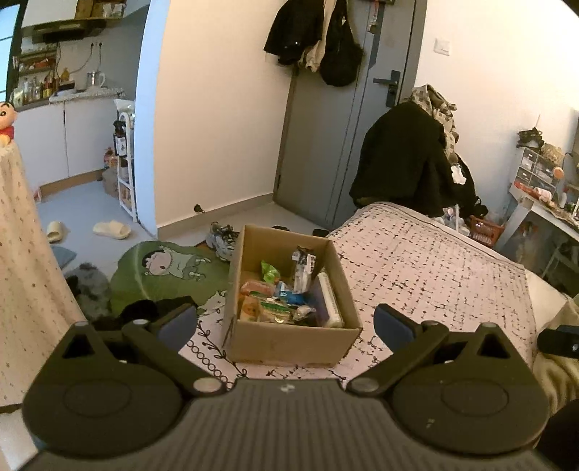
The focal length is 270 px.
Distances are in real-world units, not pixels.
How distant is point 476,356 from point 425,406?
0.028 m

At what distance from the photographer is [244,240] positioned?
0.443 m

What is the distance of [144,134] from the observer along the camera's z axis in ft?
3.518

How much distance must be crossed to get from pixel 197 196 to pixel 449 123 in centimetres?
127.6

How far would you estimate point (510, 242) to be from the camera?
90.8cm

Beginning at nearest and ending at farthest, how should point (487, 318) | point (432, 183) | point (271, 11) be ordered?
point (487, 318), point (432, 183), point (271, 11)

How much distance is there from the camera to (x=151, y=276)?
1051 millimetres

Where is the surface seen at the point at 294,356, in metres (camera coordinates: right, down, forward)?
(0.009, 0.143, 0.315)

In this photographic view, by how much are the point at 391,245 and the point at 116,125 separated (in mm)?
1448

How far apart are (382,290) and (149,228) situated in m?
1.242

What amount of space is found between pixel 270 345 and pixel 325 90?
154.0 centimetres

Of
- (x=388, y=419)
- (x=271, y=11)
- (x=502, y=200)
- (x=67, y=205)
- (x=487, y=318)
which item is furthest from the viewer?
(x=67, y=205)

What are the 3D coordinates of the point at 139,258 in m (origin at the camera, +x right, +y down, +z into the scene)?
(-0.697, 0.076, 1.133)

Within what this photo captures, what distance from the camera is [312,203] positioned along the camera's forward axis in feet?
5.721

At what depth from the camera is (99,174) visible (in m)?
1.798

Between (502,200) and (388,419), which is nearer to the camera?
(388,419)

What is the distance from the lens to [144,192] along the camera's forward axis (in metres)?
1.226

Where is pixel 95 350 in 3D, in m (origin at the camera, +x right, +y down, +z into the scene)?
(-0.057, 0.033, 0.061)

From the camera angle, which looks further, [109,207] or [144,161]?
[109,207]

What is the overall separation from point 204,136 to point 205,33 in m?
0.546

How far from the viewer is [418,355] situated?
0.070 m

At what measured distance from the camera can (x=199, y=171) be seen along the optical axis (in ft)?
4.369
